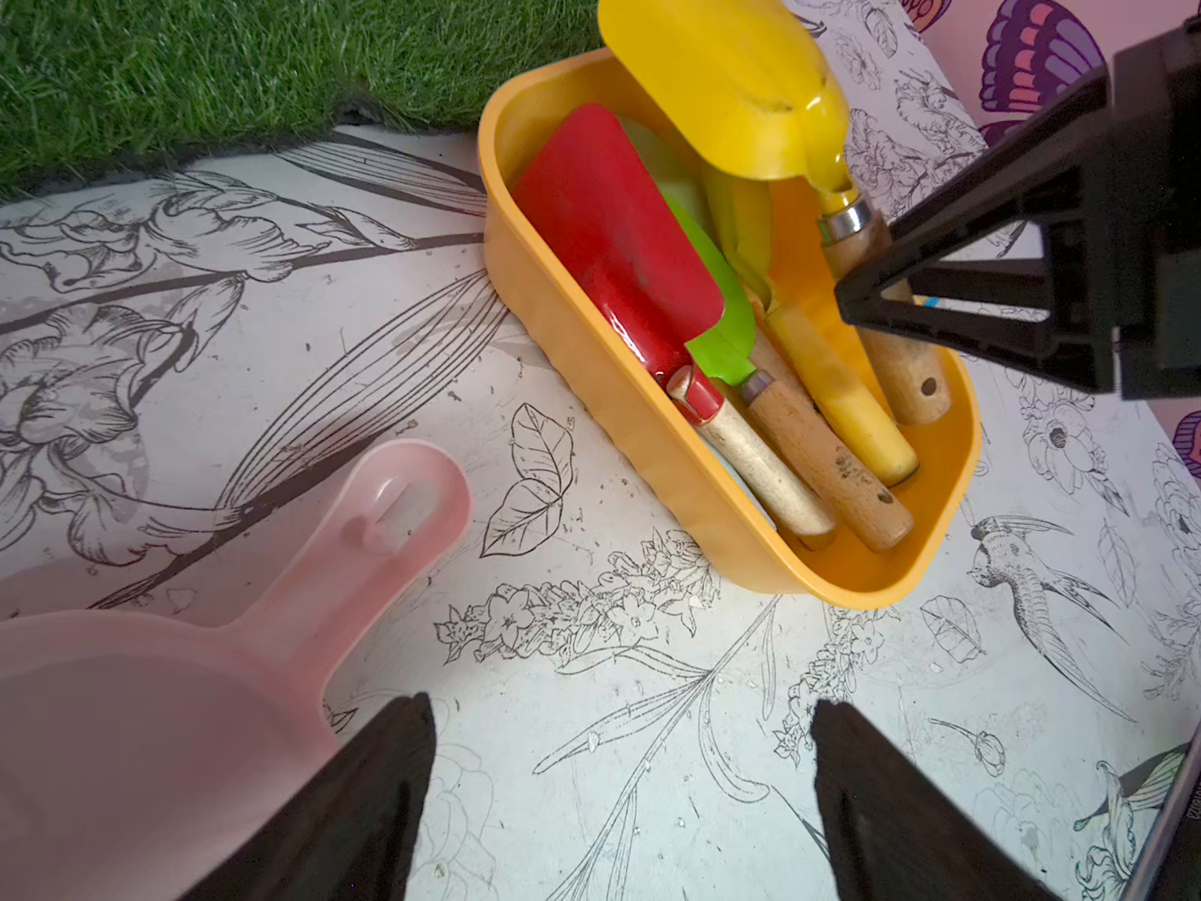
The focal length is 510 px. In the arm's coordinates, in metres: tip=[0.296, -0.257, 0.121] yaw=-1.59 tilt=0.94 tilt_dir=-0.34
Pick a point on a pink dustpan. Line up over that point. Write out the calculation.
Pink dustpan: at (126, 736)
Spot straight below the gripper: (511, 701)
Error right in the picture: about -0.106 m
Error up in the picture: about -0.005 m
Picture right, in the arm's axes = (cos(yaw), sin(yaw)) = (cos(-1.59), sin(-1.59)) = (-0.019, -1.000)
Picture up, in the arm's axes = (-sin(yaw), cos(yaw)) = (1.000, -0.019)
Move = error right * picture right + error up * picture up = -0.106 * (-0.019, -1.000) + (-0.005) * (1.000, -0.019) = (-0.003, 0.106) m
New position = tip + move = (0.296, -0.257) + (-0.003, 0.106) = (0.293, -0.151) m
Length of the move = sqrt((-0.003)^2 + 0.106^2) = 0.106 m
Already lined up (within 0.02 m)? 0.106 >= 0.02, so no
